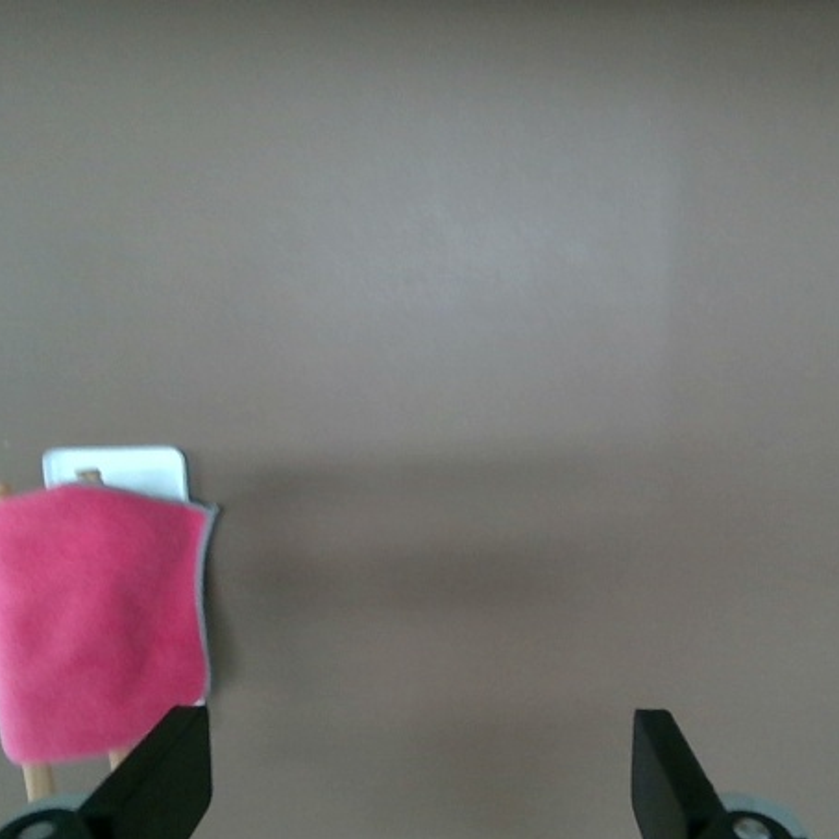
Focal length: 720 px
Question: Tell me the sideways offset of the towel at (91, 623) relative to the end effector. I need it in centimeters. Round it. Write numbers in words.
Answer: left twenty-four centimetres

Question: How far must the jaws travel forward to reach the level of the towel at (91, 623) in centimeters? Round it. Write numbers in words.
Answer: thirty centimetres

